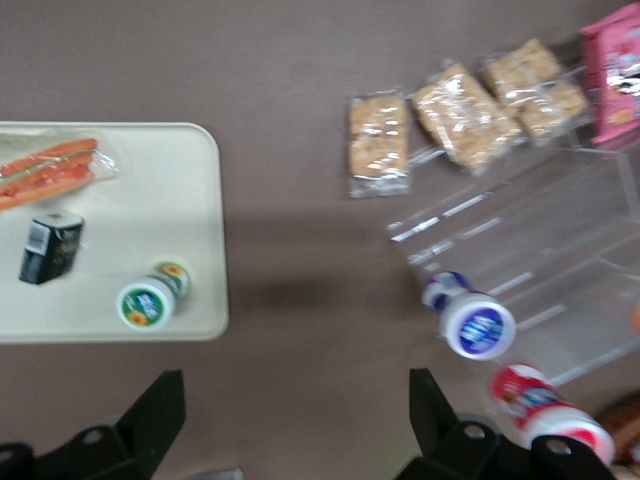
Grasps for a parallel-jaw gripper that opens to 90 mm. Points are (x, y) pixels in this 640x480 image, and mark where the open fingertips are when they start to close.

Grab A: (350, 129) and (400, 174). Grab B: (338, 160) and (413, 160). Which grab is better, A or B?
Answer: B

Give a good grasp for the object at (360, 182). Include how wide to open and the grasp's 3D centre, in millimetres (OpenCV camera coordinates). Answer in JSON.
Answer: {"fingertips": [[339, 146], [411, 143]], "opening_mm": 81, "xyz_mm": [58, -108, 434]}

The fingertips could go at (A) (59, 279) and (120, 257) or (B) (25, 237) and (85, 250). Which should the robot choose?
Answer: B

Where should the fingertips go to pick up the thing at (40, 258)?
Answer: [[17, 251], [92, 244]]

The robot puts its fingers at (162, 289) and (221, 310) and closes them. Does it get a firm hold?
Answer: No

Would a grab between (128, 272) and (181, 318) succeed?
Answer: Yes

